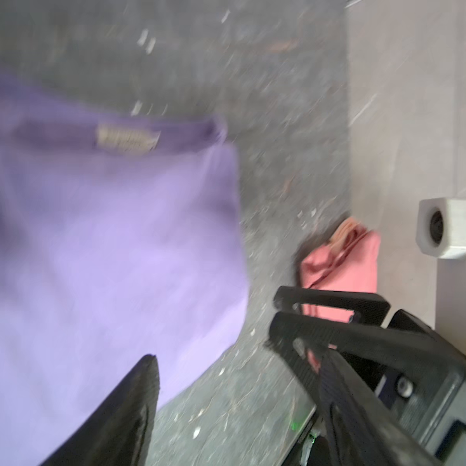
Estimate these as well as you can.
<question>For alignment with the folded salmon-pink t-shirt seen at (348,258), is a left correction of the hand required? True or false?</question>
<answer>false</answer>
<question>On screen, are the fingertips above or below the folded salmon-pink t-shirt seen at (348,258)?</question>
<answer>The fingertips appear below the folded salmon-pink t-shirt seen at (348,258) in the shot.</answer>
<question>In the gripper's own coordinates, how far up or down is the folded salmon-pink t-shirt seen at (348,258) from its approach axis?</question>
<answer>It's 0.16 m down in the gripper's frame.</answer>
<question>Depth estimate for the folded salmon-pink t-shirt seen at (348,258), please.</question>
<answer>Its depth is about 0.44 m.</answer>
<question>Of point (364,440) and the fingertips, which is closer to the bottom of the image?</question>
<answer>Point (364,440) is closer to the bottom edge than the fingertips.</answer>
